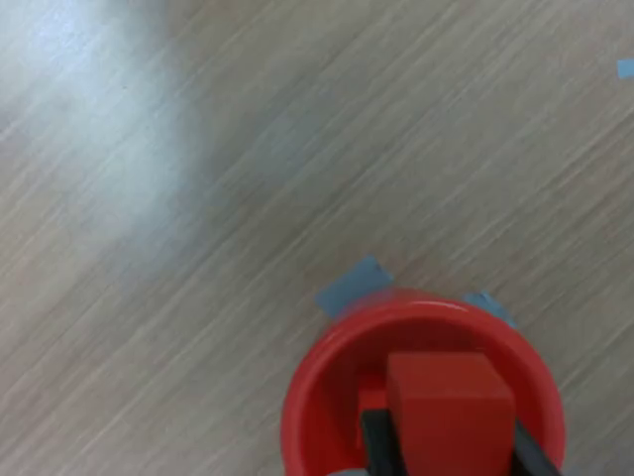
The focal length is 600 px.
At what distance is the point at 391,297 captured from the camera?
225 millimetres

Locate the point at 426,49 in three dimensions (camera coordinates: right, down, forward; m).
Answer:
(0.048, -0.084, 0.267)

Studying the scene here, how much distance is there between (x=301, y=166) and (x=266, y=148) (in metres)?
0.018

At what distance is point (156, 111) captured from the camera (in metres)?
0.272

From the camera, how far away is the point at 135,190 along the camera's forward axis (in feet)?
0.904

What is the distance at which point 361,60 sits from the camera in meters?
0.268

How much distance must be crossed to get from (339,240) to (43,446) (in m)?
0.169

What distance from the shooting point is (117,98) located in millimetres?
272

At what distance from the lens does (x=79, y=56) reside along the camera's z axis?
0.271 metres

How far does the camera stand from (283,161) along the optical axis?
0.894ft

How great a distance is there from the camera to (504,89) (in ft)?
0.877

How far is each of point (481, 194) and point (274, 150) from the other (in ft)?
0.311

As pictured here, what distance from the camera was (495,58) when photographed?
266 millimetres

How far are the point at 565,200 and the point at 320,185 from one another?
109 mm

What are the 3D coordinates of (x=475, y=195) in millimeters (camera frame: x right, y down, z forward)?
(71, -20, 272)

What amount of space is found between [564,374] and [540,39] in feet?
0.490

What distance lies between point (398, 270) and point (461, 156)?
58mm

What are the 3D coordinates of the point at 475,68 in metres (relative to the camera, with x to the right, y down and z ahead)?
(0.070, -0.075, 0.267)
